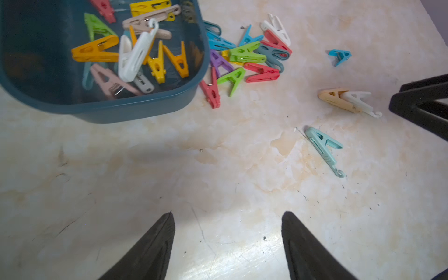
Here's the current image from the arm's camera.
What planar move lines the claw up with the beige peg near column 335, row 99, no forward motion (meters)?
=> Right: 0.180 m / up: 0.022 m.
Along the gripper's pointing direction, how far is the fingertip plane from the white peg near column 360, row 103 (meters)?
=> 0.196 m.
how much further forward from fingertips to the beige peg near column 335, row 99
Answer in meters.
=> 0.188 m.
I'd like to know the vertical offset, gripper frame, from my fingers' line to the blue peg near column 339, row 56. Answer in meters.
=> Up: 0.079 m.
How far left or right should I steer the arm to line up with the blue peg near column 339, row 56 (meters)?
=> Right: 0.218 m.
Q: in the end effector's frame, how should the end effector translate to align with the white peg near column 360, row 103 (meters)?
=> Right: 0.229 m / up: 0.013 m.
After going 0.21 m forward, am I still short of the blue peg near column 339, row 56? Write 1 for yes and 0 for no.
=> 1
